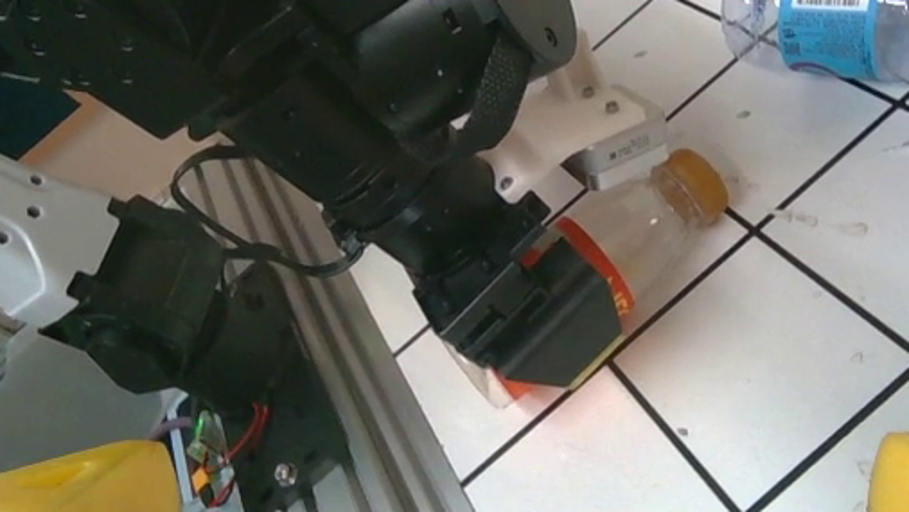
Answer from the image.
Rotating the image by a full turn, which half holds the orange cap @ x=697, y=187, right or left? right
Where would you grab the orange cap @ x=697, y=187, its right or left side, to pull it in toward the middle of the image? left
